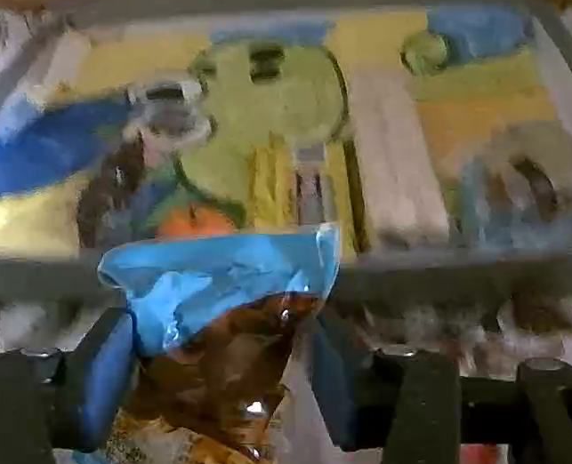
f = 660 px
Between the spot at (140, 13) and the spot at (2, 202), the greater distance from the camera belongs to the spot at (140, 13).
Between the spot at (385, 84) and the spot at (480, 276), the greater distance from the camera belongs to the spot at (385, 84).
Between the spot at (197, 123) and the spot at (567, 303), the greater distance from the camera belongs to the spot at (197, 123).
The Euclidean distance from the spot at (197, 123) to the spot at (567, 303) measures 0.24 meters.
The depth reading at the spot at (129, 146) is 0.38 meters.
